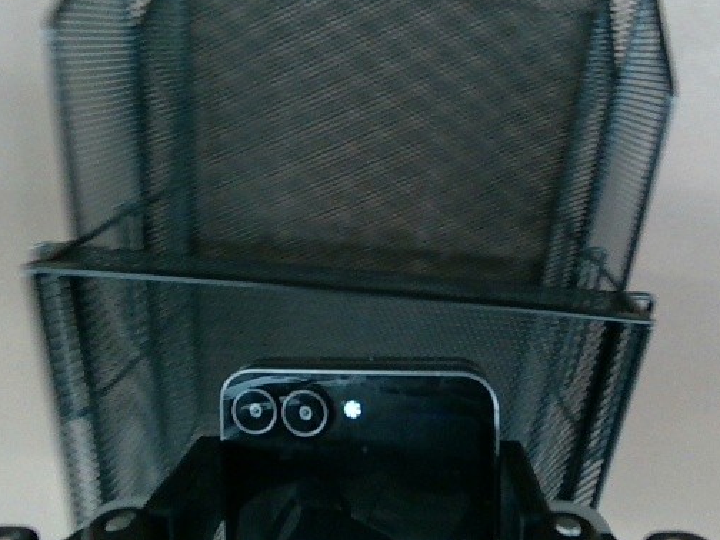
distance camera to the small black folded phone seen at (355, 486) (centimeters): 14.2
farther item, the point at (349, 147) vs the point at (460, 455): point at (349, 147)
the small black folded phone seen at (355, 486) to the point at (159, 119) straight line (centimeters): 24.9
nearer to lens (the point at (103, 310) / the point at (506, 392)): point at (103, 310)
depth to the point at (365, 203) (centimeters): 36.0
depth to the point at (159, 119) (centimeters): 31.6
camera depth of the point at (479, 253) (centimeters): 36.7
